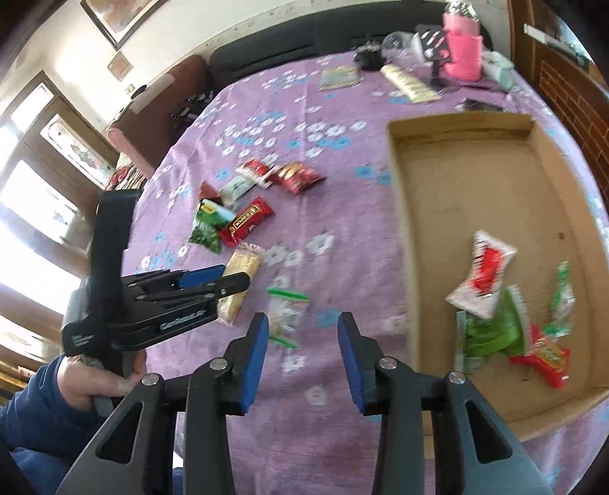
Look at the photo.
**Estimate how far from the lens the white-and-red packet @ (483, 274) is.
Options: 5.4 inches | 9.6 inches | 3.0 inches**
5.4 inches

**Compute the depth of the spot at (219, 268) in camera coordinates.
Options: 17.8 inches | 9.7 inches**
9.7 inches

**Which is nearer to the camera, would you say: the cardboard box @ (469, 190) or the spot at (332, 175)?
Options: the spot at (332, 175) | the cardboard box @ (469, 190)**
the cardboard box @ (469, 190)

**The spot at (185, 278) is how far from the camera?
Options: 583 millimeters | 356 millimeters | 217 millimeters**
217 millimeters

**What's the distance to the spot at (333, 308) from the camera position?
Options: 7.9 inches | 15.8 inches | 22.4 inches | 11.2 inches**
7.9 inches

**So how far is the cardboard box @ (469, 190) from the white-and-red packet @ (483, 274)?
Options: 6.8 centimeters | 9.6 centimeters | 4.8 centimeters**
9.6 centimeters

